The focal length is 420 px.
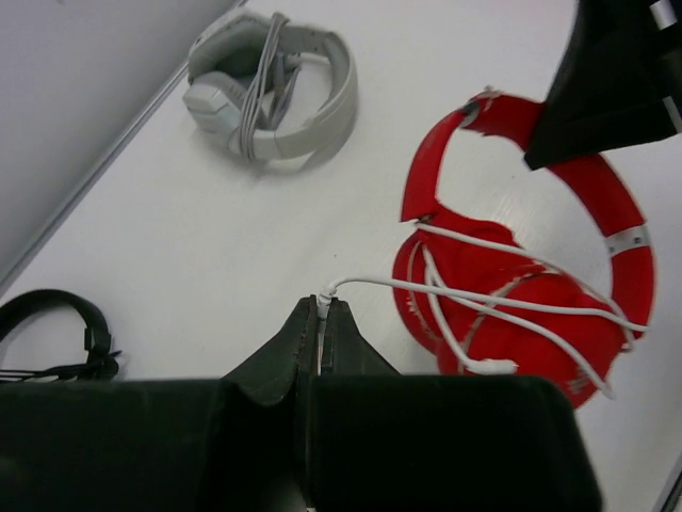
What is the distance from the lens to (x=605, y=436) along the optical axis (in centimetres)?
35.8

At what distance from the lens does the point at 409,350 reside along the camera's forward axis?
0.41 meters

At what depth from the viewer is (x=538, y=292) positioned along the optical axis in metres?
0.20

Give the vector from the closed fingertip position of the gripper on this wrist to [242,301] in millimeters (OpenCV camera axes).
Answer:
(-107, 31, 314)

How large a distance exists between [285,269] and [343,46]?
26.2 centimetres

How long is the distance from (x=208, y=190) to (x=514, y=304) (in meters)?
0.42

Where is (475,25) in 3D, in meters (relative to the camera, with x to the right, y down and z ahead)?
(0.163, -0.289, 0.517)

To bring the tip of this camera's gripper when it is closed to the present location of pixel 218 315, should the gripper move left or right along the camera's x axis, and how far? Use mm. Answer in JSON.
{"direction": "left", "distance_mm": 133}

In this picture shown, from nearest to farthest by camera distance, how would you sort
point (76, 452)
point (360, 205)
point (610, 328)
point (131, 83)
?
1. point (76, 452)
2. point (610, 328)
3. point (360, 205)
4. point (131, 83)

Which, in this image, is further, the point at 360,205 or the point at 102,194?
the point at 102,194

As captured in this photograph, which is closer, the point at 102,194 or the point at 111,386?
the point at 111,386

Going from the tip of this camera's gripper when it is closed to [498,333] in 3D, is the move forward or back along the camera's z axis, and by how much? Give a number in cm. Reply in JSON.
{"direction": "forward", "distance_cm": 4.6}

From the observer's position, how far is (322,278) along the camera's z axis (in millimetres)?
453

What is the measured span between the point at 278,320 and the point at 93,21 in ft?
1.42

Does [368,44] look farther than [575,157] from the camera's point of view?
Yes

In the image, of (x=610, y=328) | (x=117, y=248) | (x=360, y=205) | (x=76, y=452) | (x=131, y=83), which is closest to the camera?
(x=76, y=452)

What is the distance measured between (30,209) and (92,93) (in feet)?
0.58

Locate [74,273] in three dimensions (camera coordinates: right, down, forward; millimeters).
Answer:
(-340, 21, 519)

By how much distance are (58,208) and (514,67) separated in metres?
0.62

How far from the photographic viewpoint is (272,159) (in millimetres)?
473

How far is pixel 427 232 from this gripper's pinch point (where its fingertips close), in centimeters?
8.2

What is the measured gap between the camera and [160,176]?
54.0 cm

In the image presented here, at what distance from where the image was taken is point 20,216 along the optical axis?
1.806 feet

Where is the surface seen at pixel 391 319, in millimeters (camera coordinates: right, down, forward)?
(47, 64, 425)

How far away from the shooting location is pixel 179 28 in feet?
1.97

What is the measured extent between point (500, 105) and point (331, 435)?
0.782 ft

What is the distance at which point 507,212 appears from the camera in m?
0.43
